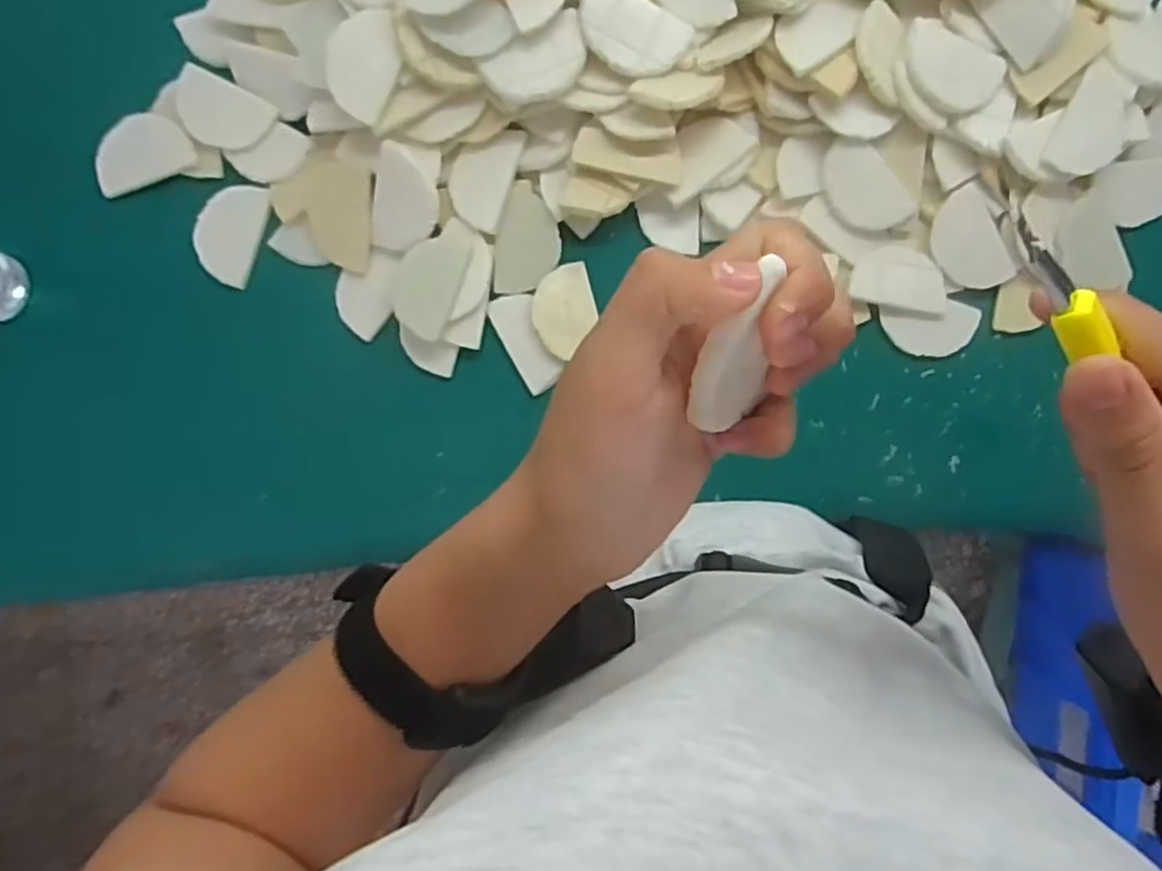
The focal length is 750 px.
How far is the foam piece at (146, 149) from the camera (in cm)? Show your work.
Edges: (96, 178), (191, 140)
Actual span ≈ 6.8 cm
Span in pixels = sqrt((191 - 96)^2 + (178 - 140)^2) = 102 px
Depth = focal length * actual span / span in pixels = 750 * 6.8 / 102 = 50.0 cm
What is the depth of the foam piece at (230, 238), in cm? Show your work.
Edges: (255, 186), (222, 285)
Actual span ≈ 7.0 cm
Span in pixels = sqrt((255 - 222)^2 + (285 - 186)^2) = 104 px
Depth = focal length * actual span / span in pixels = 750 * 7.0 / 104 = 50.5 cm
